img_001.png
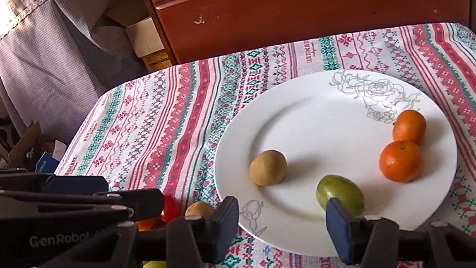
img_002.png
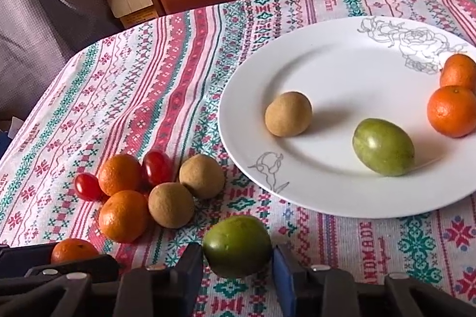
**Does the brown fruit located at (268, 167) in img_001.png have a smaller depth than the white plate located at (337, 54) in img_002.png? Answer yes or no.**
Yes.

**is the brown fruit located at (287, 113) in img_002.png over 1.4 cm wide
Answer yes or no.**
Yes.

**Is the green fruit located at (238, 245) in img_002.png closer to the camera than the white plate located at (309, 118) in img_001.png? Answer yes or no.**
Yes.

